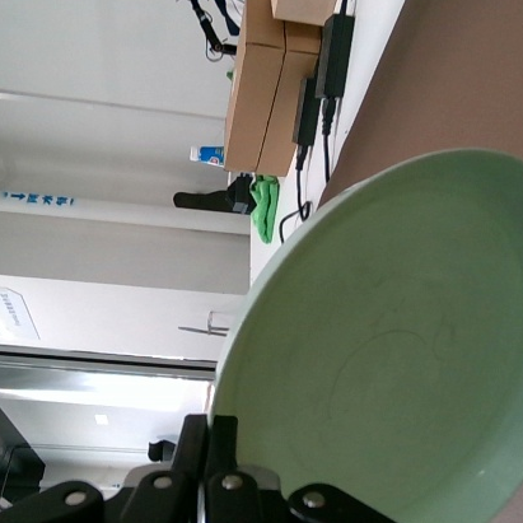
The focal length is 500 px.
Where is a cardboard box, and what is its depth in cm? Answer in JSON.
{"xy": [278, 52], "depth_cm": 76.8}
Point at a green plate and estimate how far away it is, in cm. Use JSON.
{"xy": [405, 345], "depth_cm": 18.0}
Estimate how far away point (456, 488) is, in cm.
20.3
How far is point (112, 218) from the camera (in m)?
2.634
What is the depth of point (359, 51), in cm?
60.3
